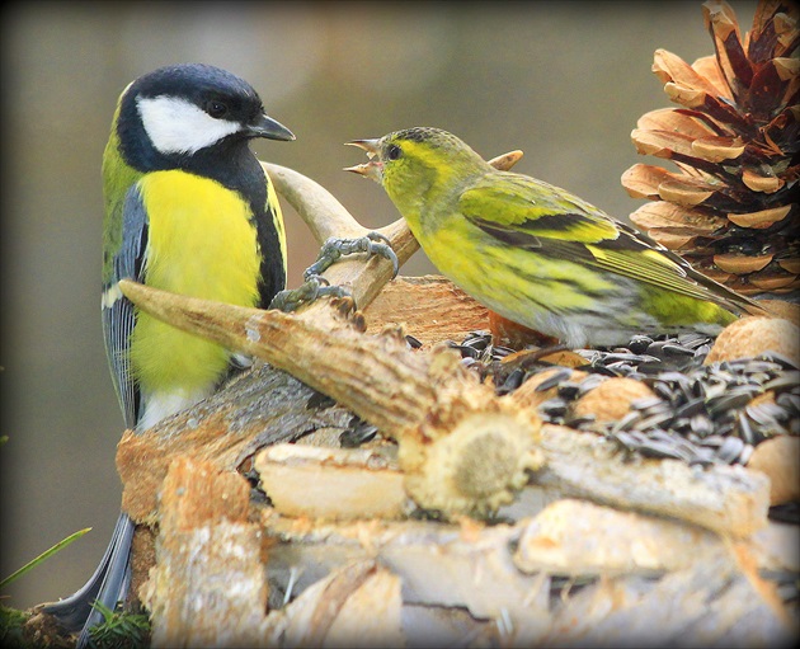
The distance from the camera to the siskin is thirty-four centimetres.
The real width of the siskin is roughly three centimetres.
